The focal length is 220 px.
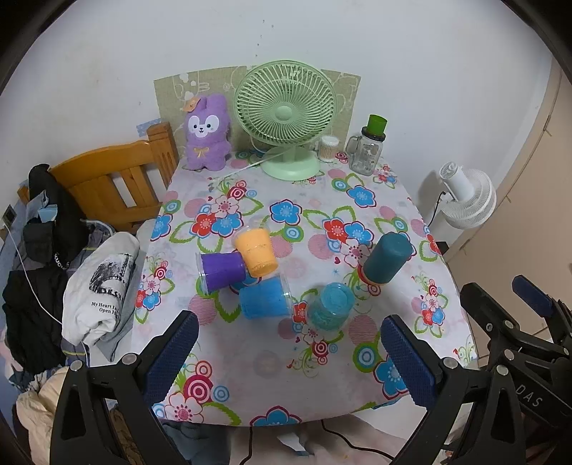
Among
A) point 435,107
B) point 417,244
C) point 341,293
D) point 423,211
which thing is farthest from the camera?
point 423,211

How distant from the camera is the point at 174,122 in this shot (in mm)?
523

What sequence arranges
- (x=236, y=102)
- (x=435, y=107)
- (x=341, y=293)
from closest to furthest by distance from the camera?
(x=341, y=293) → (x=236, y=102) → (x=435, y=107)

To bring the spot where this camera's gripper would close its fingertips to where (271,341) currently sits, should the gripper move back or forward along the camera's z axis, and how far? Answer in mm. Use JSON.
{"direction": "forward", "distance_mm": 212}

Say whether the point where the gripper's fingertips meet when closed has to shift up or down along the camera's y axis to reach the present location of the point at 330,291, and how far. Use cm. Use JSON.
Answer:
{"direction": "down", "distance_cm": 2.7}

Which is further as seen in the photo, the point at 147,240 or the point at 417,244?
the point at 147,240

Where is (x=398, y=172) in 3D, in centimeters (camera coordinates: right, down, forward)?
(45.7, -32.1, 79.5)

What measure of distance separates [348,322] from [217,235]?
0.319 m

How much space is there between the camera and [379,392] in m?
0.294

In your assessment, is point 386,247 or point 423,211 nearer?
point 386,247

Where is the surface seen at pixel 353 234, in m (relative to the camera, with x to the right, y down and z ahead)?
(0.149, -0.034, 0.484)

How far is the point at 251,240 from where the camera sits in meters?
0.379

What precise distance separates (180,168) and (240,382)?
0.604 meters

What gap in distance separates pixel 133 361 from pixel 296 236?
0.420 meters

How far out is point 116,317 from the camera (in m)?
0.401

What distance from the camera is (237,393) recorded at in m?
0.286

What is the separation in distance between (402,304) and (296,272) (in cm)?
22.6

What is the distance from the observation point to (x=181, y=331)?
90 millimetres

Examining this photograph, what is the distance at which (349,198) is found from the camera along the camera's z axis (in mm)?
553

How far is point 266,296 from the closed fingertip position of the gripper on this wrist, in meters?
0.199

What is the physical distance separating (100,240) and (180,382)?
30.30 inches

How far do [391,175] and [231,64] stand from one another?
0.596 meters

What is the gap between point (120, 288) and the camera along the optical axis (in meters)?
0.459

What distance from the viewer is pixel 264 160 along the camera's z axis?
0.588m

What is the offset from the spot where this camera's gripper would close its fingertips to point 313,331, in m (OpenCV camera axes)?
(0.043, 0.106, 0.225)

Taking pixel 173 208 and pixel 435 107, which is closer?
pixel 173 208

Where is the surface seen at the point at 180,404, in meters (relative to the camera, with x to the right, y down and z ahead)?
(-0.177, 0.252, 0.260)
